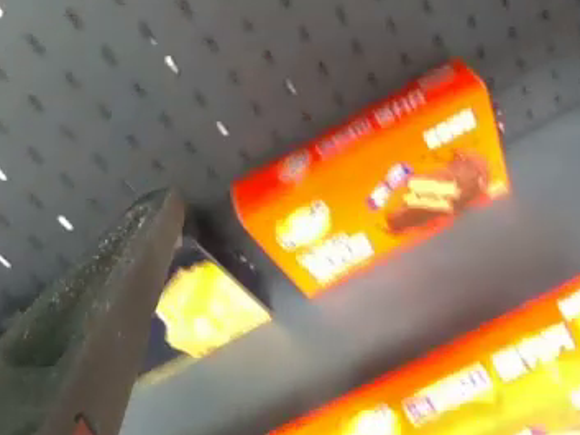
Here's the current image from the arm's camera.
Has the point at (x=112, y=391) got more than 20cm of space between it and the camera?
no
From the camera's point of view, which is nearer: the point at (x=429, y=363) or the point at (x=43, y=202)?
the point at (x=429, y=363)
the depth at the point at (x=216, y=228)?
approximately 40.7cm
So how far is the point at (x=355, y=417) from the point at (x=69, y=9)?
approximately 24.5cm
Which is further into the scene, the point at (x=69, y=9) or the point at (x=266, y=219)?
the point at (x=266, y=219)
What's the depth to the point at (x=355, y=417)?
approximately 22.6cm
